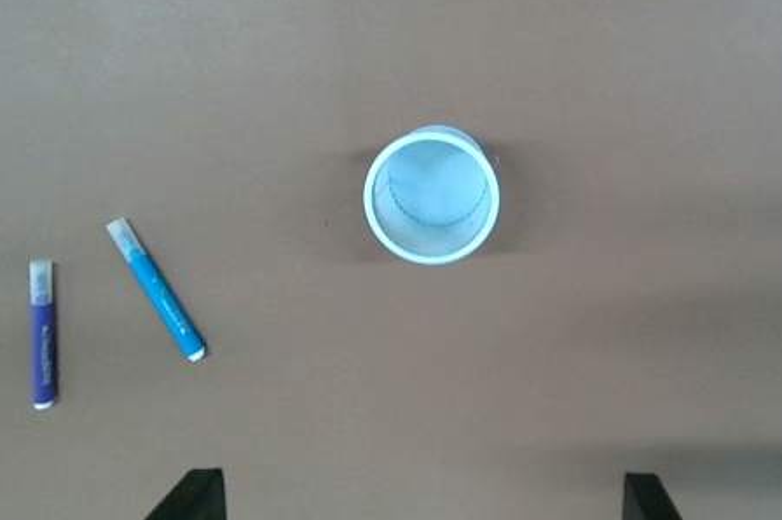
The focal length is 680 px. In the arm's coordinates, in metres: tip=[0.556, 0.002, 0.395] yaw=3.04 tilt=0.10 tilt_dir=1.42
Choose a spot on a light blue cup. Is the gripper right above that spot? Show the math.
Light blue cup: at (432, 189)
Spot straight below the gripper: (461, 214)
Gap right in the image ≈ -0.023 m
Gap up in the image ≈ 0.020 m
Image right, in the arm's axes = (cos(yaw), sin(yaw)) = (cos(3.04), sin(3.04)) = (-0.995, 0.101)
Image up, in the arm's axes = (-sin(yaw), cos(yaw)) = (-0.101, -0.995)
Move = gap right × image right + gap up × image up = -0.023 × (-0.995, 0.101) + 0.020 × (-0.101, -0.995) = (0.021, -0.022) m
New position = tip + move = (0.556, 0.002) + (0.021, -0.022) = (0.577, -0.020) m
Distance to move = √(0.021² + (-0.022)²) = 0.030 m
Lined up (within 0.02 m)? 0.030 ≥ 0.02, so no
